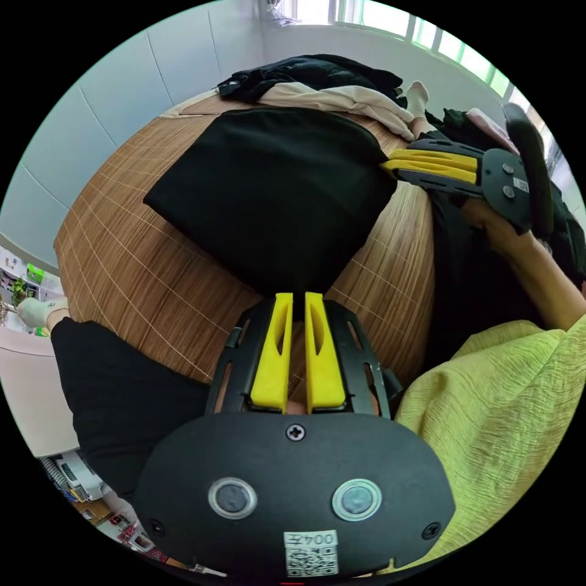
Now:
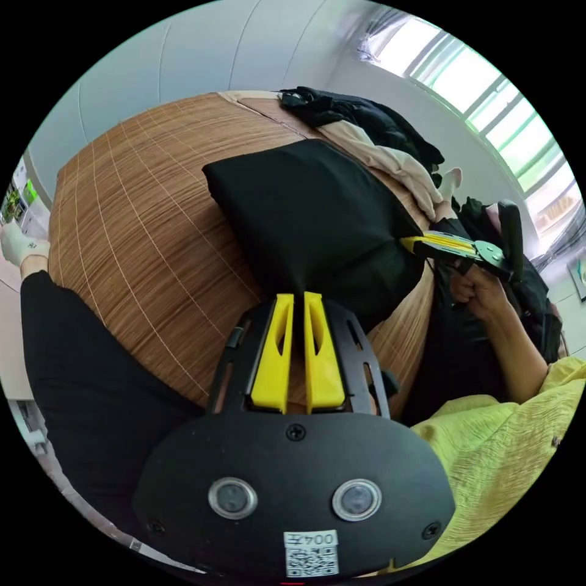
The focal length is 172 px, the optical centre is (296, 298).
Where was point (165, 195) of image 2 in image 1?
[137, 219]
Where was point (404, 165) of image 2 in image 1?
[357, 97]
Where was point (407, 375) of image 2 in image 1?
[417, 314]
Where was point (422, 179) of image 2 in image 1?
[382, 103]
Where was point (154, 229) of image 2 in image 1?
[135, 248]
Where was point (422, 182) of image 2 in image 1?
[383, 107]
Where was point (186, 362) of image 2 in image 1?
[176, 342]
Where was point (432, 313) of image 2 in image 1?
[435, 234]
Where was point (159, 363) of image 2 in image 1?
[158, 349]
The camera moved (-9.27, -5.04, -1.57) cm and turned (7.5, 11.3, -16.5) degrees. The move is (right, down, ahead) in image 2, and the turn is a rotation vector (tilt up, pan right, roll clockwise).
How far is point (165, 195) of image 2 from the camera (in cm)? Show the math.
Match in image 1: (137, 219)
Lens distortion: too large to triangulate
Estimated depth ≈ 23.0 cm
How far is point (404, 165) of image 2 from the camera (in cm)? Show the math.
Match in image 1: (357, 97)
Lens distortion: too large to triangulate
Estimated depth ≈ 44.5 cm
